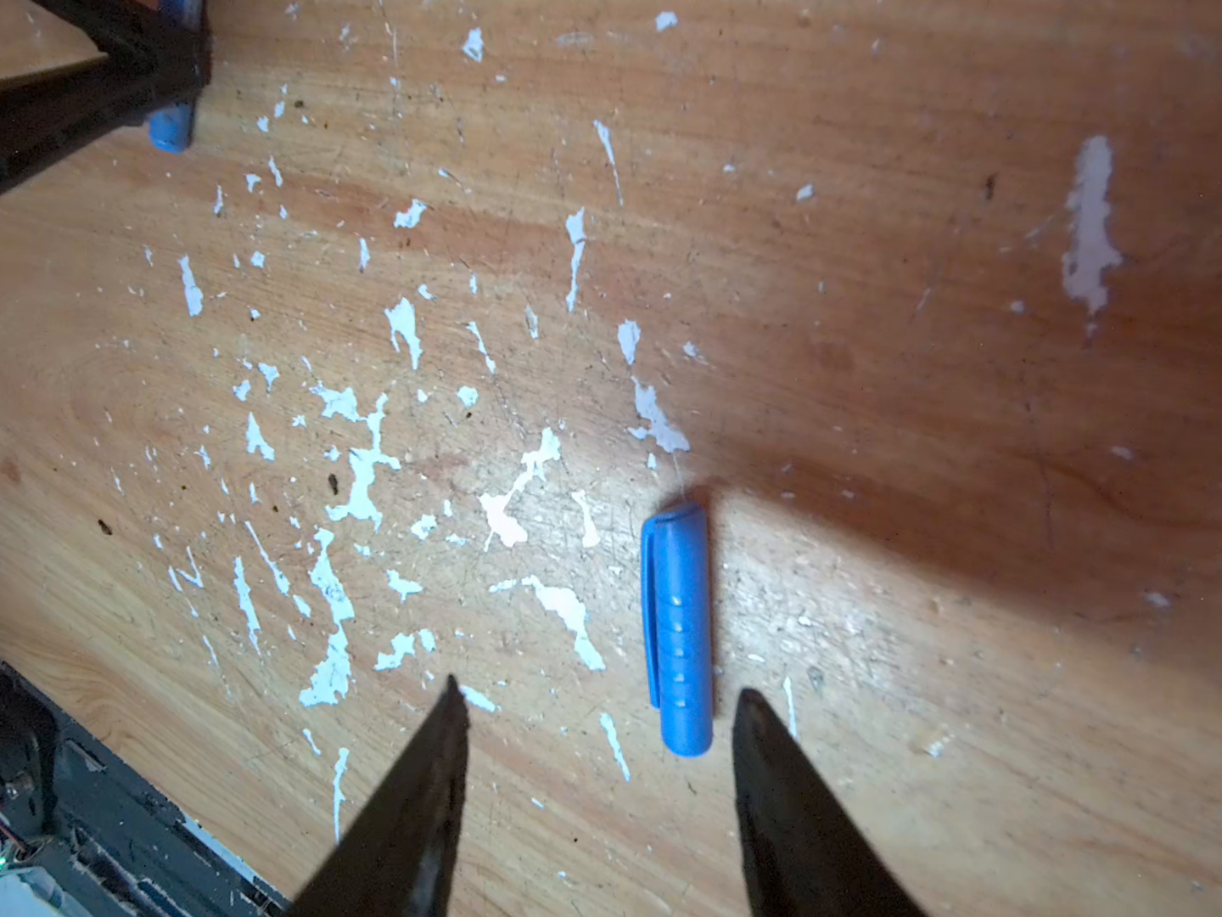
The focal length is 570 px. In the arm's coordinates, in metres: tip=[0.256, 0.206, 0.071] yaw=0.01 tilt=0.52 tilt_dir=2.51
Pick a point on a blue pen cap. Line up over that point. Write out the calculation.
Blue pen cap: at (679, 530)
Going straight down, the gripper lands at: (673, 596)
Error right in the picture ≈ 0.001 m
Error up in the picture ≈ 0.015 m
Picture right, in the arm's axes = (cos(yaw), sin(yaw)) = (cos(0.01), sin(0.01)) = (1.000, 0.010)
Picture up, in the arm's axes = (-sin(yaw), cos(yaw)) = (-0.010, 1.000)
Move = error right * picture right + error up * picture up = 0.001 * (1.000, 0.010) + 0.015 * (-0.010, 1.000) = (0.001, 0.015) m
New position = tip + move = (0.256, 0.206) + (0.001, 0.015) = (0.257, 0.221) m
Length of the move = sqrt(0.001^2 + 0.015^2) = 0.015 m
Lined up before moving (within 0.02 m)? 0.015 < 0.02, so yes
